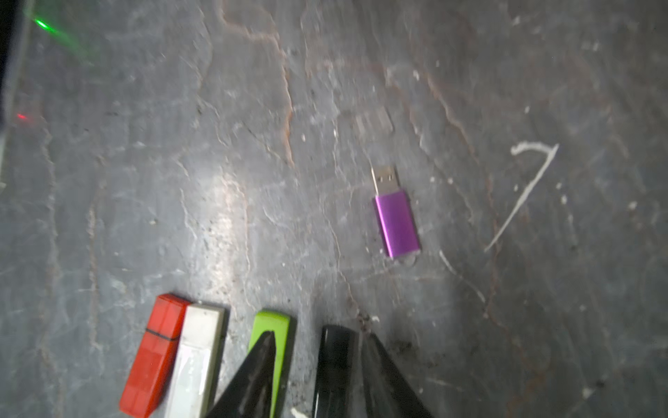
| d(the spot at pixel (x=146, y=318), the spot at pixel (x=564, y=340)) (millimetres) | 223 |
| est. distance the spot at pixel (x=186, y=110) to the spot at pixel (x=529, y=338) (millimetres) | 226 |
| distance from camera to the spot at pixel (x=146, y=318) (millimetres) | 131 |
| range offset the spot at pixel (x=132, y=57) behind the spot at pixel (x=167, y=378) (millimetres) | 28 |
